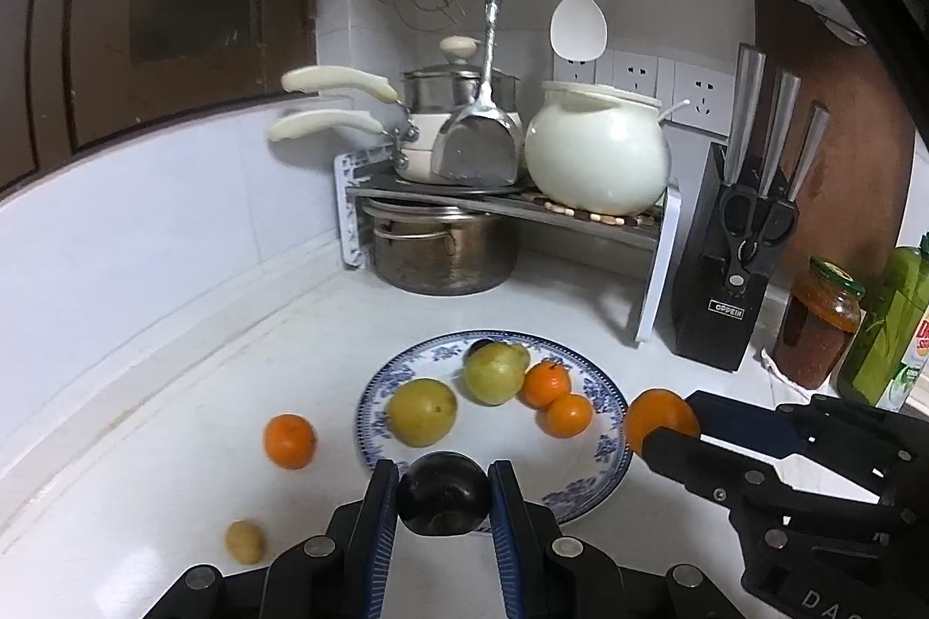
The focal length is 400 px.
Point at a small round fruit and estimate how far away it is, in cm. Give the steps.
Pixel: (423, 408)
Endpoints: (396, 437), (447, 386)
Apparent size = sqrt((447 - 396)**2 + (437 - 386)**2) = 72 px
Physical size ~ 5.0 cm
Distance = focal length * physical size / apparent size = 400 * 5.0 / 72 = 27.8 cm
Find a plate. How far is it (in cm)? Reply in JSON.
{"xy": [569, 475], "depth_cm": 26.4}
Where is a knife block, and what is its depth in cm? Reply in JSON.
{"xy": [714, 316], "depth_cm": 34.6}
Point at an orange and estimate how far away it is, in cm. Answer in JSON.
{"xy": [288, 434], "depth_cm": 26.4}
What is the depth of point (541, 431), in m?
0.304
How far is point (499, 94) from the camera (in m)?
0.368
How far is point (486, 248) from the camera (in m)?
0.457
